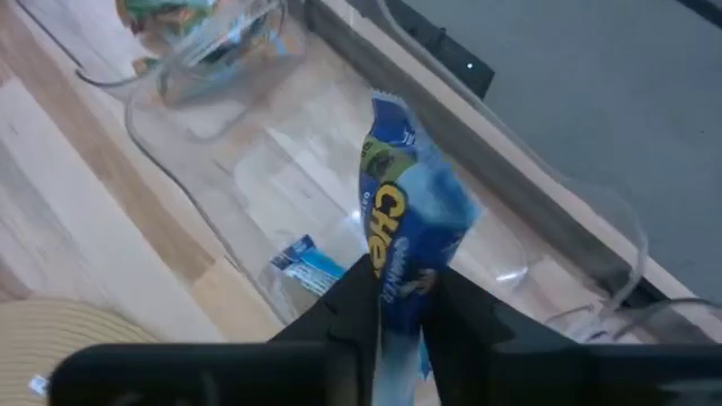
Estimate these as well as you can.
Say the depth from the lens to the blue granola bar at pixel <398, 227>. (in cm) 8.0
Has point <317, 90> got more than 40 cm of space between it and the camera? no
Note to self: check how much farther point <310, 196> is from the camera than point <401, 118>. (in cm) 20.6
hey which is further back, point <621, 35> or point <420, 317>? point <621, 35>
